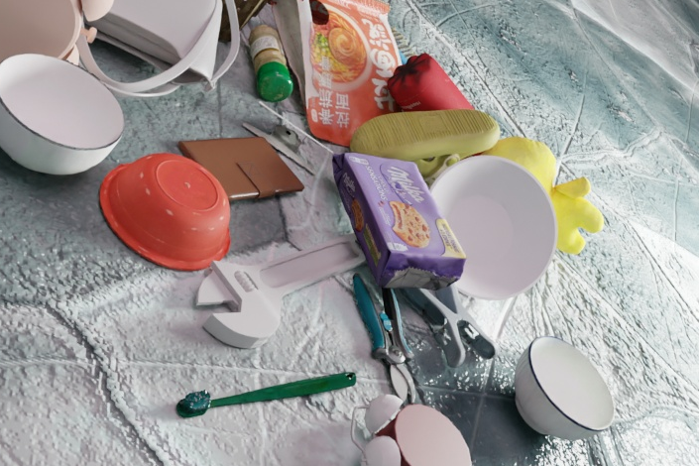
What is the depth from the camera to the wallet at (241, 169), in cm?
95.8
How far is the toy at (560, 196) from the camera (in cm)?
118.0
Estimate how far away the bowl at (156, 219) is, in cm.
83.4
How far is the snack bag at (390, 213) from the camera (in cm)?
98.9
